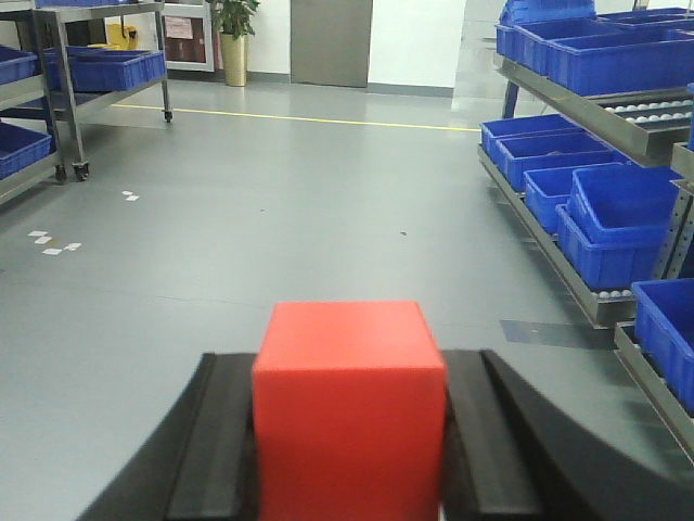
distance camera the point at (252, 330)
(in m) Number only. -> 1.76
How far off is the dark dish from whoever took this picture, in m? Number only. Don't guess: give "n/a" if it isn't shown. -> n/a
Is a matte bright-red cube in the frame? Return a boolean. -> True
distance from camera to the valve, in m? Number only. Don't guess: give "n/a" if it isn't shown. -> n/a
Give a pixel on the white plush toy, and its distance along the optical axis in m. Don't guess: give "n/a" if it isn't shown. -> n/a
